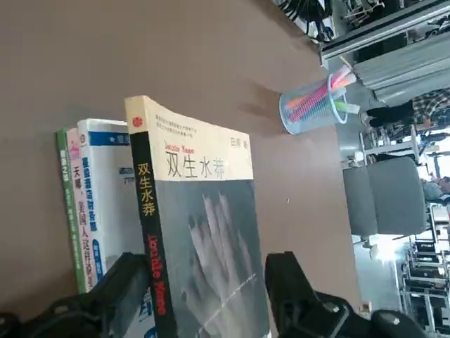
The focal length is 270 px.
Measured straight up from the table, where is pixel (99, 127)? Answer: Approx. 47 mm
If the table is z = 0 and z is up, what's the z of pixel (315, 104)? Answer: Approx. 67 mm
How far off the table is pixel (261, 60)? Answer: Approx. 0 mm
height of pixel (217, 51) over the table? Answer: Approx. 0 mm
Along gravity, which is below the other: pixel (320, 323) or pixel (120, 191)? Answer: Pixel (120, 191)
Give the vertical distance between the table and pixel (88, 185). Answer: Approx. 39 mm
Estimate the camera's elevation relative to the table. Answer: Approx. 220 mm
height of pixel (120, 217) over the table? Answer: Approx. 45 mm
